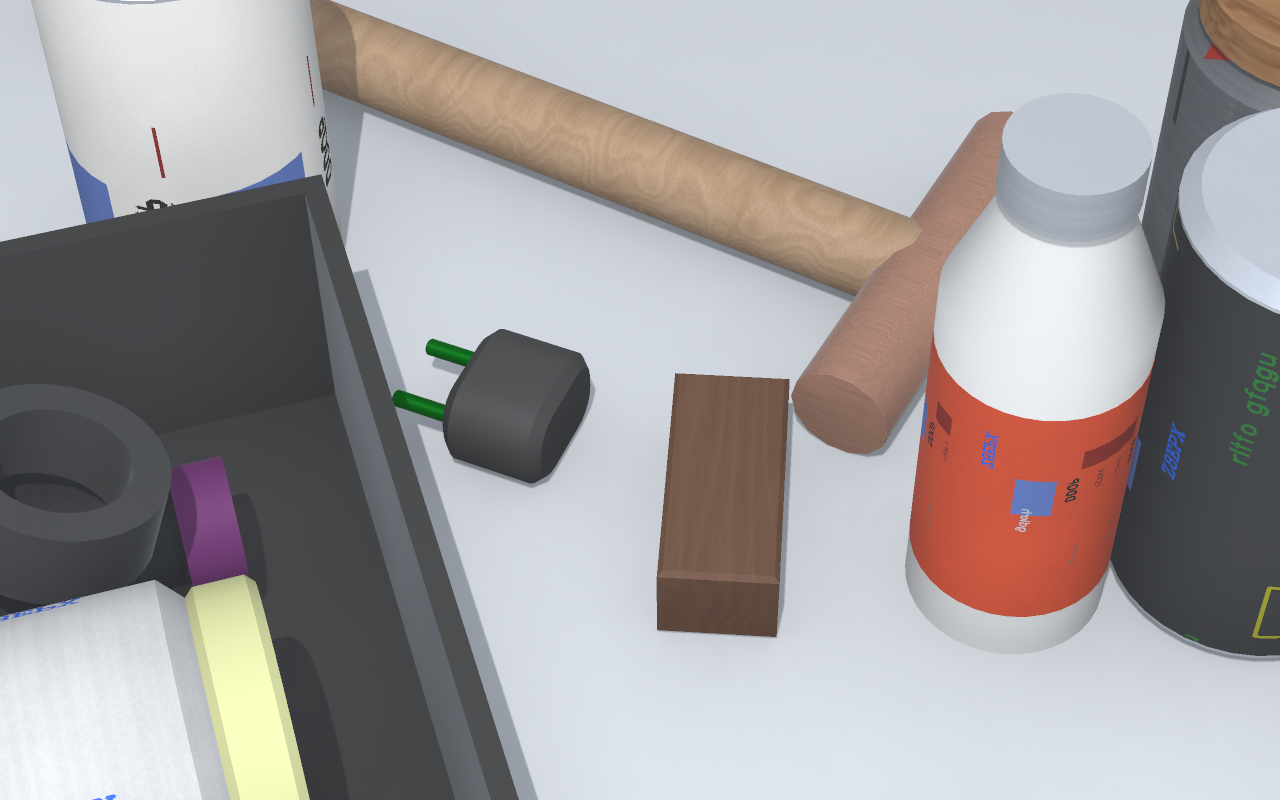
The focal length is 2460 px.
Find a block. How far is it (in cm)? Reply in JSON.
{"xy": [723, 506], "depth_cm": 58.4}
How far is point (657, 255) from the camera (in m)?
0.672
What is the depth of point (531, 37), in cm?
73.2
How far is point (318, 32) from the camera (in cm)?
69.8
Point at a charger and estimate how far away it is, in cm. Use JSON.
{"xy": [508, 403], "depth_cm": 60.4}
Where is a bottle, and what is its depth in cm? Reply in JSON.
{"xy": [1037, 382], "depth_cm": 51.2}
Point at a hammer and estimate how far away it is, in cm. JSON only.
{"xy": [700, 202], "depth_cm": 65.8}
